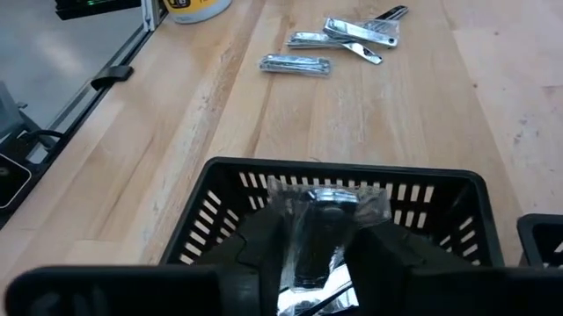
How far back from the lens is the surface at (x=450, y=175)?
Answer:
approximately 14.4 centimetres
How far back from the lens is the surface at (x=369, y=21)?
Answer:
approximately 30.7 centimetres
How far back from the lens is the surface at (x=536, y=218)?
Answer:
approximately 11.9 centimetres
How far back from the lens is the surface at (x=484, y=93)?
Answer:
approximately 23.4 centimetres
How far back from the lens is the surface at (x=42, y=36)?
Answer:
approximately 274.2 centimetres
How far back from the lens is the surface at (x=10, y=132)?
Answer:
approximately 27.7 centimetres
